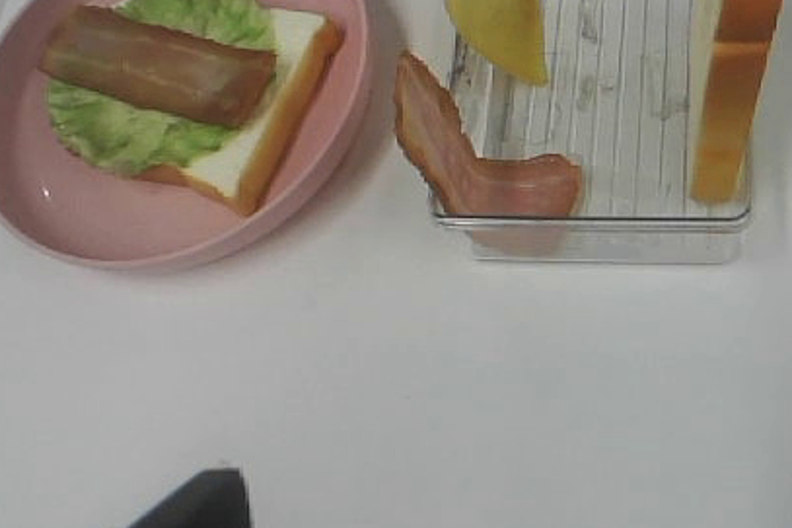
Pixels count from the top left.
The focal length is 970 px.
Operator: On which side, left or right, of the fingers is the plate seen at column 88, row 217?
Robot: left
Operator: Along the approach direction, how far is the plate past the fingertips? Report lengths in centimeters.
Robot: 35.8 cm
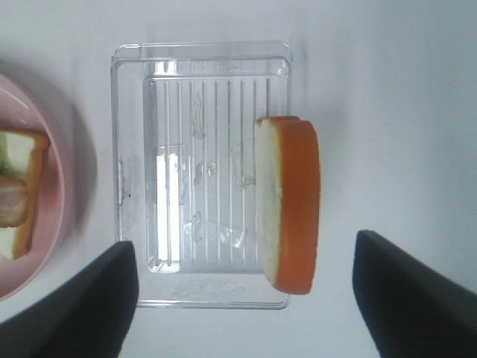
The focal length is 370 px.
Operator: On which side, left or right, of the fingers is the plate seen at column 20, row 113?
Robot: left
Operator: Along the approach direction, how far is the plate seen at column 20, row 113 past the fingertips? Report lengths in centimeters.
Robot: 22.1 cm
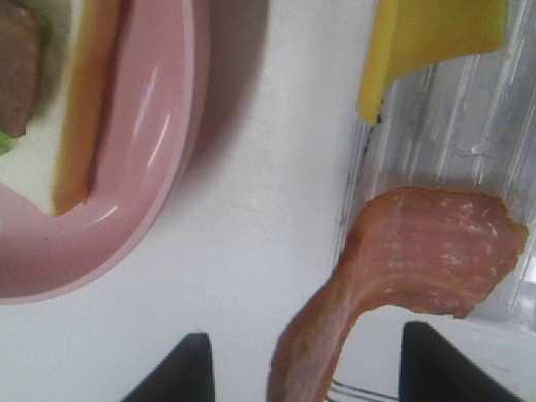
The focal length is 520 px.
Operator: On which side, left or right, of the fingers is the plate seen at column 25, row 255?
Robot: left
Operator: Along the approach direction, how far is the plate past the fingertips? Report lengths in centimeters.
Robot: 9.2 cm
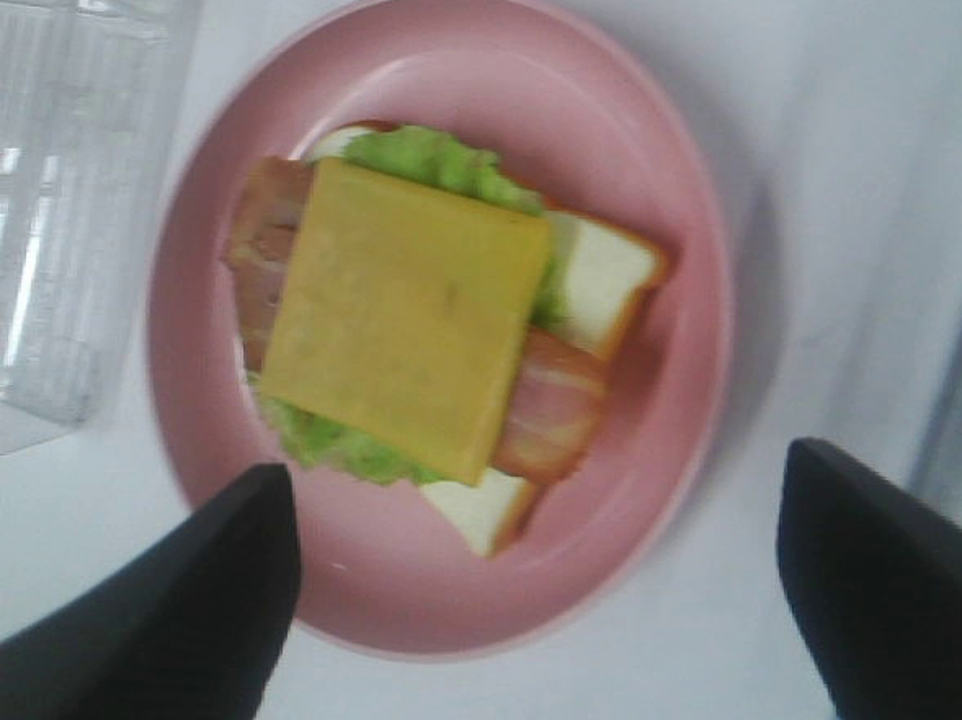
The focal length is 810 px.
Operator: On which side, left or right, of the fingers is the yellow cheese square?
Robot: left
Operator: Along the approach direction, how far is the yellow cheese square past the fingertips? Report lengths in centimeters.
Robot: 12.4 cm
